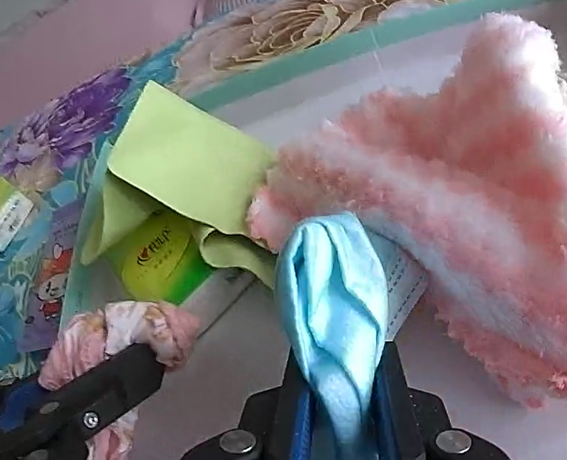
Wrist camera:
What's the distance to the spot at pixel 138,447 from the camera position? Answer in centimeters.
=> 16.9
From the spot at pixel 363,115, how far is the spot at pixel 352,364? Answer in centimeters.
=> 11.4
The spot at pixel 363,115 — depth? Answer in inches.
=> 7.1
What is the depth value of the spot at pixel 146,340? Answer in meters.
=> 0.149
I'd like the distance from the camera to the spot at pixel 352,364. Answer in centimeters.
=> 9.8
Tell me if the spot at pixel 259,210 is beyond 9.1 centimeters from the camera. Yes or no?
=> Yes
